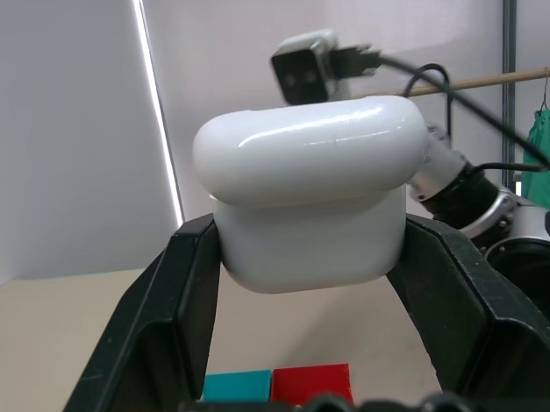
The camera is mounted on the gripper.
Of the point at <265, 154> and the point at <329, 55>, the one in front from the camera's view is the point at <265, 154>.
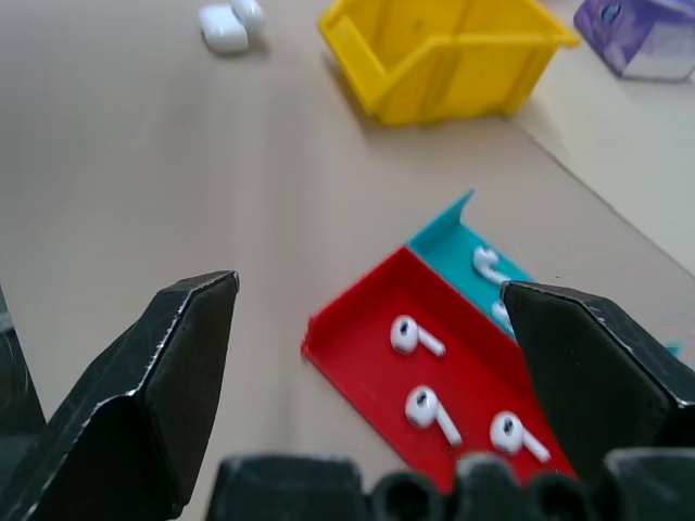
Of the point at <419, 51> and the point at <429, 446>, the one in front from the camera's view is the point at <429, 446>.
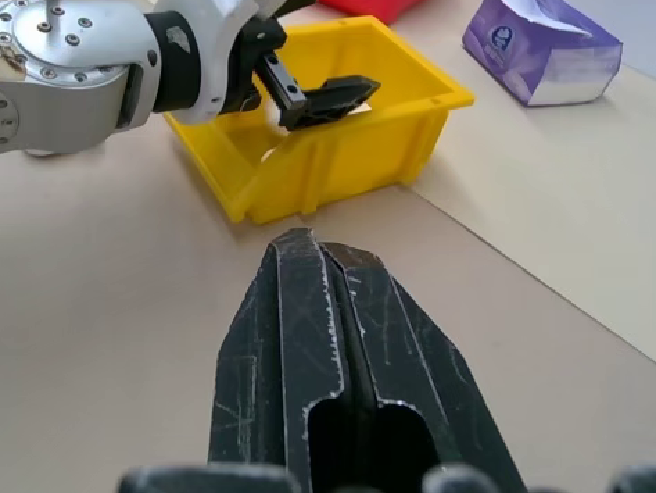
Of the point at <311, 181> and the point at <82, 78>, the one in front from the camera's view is the point at <82, 78>.
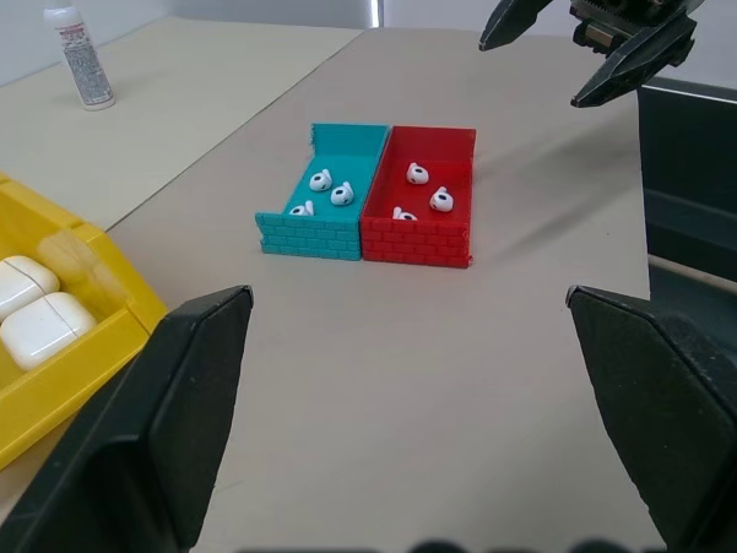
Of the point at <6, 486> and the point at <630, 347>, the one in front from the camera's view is the point at <630, 347>.
